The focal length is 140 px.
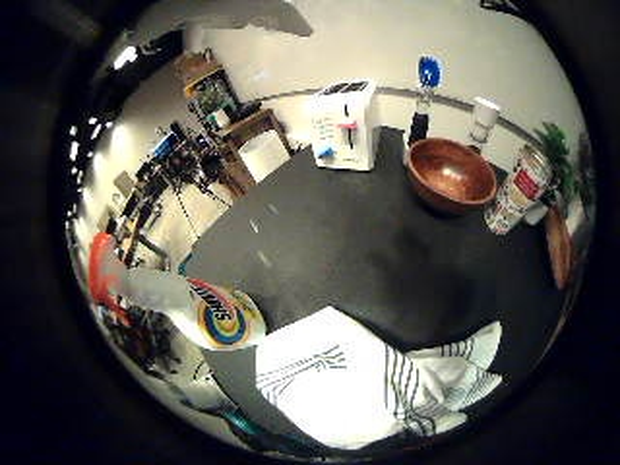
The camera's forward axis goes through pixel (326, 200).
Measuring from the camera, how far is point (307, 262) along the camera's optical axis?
25.0cm

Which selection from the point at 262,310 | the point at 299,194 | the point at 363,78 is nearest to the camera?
the point at 262,310

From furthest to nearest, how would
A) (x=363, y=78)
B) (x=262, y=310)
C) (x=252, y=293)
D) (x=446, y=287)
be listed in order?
(x=363, y=78)
(x=252, y=293)
(x=262, y=310)
(x=446, y=287)

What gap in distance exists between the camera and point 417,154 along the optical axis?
0.275 m

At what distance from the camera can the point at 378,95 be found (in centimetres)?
46.5

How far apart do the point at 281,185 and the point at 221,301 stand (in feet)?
1.046

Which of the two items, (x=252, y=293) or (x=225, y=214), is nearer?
(x=252, y=293)

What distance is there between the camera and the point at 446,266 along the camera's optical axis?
188mm

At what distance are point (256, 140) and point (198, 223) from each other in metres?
1.715

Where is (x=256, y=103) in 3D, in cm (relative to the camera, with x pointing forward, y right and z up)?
(95.5, -57.9, 74.5)

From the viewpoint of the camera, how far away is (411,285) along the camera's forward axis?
0.187 metres

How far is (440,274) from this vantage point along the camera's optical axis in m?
0.183

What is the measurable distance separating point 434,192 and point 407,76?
447 millimetres

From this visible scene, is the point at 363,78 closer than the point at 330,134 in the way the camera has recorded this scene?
No

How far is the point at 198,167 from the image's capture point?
7.074ft

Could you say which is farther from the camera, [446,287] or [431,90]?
[431,90]

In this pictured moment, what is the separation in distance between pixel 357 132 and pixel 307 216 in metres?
0.212

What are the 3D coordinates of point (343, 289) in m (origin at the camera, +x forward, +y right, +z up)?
(0.208, 0.023, -0.148)

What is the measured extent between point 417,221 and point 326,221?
0.600ft

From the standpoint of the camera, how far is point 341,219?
0.293 metres

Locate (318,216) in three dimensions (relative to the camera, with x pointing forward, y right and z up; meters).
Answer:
(0.312, -0.023, -0.041)

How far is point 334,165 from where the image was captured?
383 mm

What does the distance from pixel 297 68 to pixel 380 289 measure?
0.968m
